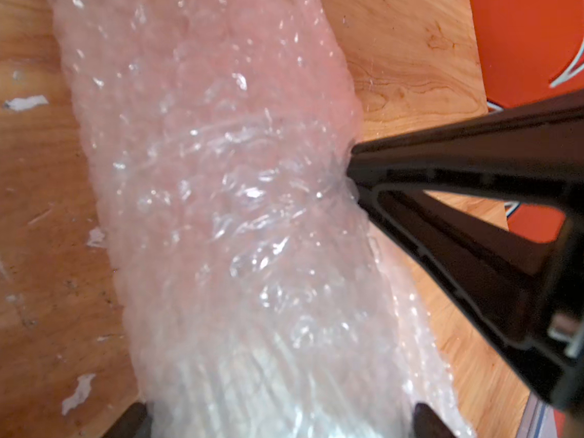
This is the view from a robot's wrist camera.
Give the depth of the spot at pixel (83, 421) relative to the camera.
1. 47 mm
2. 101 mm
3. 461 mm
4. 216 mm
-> 2. 101 mm
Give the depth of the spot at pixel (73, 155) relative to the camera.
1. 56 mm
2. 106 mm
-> 2. 106 mm
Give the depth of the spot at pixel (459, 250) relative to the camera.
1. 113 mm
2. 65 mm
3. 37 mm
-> 1. 113 mm
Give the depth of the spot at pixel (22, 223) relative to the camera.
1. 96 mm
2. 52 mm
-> 1. 96 mm
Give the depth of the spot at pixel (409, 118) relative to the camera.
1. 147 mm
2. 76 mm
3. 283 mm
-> 3. 283 mm
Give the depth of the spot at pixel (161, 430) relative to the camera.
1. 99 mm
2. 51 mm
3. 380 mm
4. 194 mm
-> 1. 99 mm
